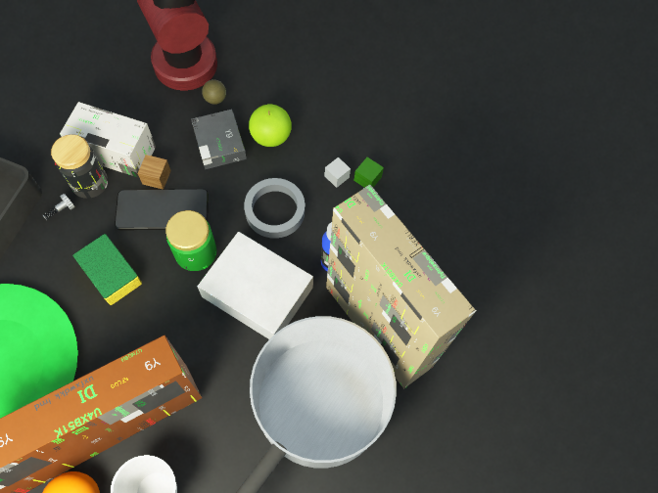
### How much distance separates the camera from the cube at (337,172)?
115.4 centimetres

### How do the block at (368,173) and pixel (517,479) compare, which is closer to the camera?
pixel (517,479)

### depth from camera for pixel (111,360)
104.7 centimetres

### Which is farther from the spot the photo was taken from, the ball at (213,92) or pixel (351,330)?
the ball at (213,92)

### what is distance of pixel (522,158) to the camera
121.2 centimetres

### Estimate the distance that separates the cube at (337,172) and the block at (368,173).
5.3 centimetres

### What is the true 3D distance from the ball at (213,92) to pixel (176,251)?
32.5 centimetres

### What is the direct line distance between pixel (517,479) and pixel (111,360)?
63.7 centimetres

